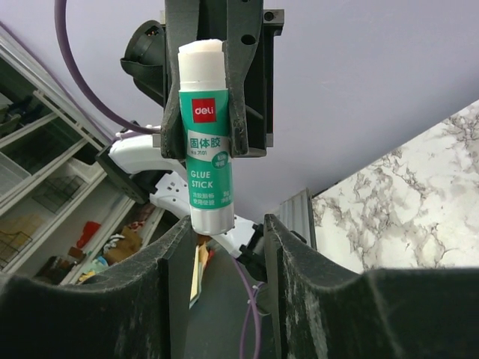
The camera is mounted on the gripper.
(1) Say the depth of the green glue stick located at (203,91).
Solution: 10.5 centimetres, roughly.
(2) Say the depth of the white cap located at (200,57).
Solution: 10.3 centimetres, roughly.
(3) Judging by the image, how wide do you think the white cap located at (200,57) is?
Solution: Just about 1.7 centimetres.
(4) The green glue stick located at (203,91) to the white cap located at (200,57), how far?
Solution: Somewhere around 1.2 centimetres.
